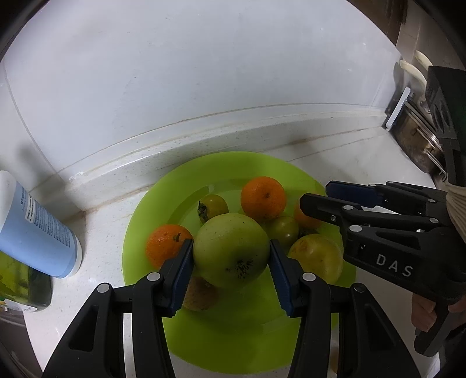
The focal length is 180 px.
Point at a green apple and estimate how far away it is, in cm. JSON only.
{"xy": [232, 247], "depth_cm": 9.1}
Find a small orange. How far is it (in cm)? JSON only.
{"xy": [262, 196], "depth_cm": 15.2}
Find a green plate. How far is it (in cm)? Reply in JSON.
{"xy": [243, 335], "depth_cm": 11.4}
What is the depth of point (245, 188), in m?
0.16
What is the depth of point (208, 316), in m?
0.12
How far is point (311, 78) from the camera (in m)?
0.18
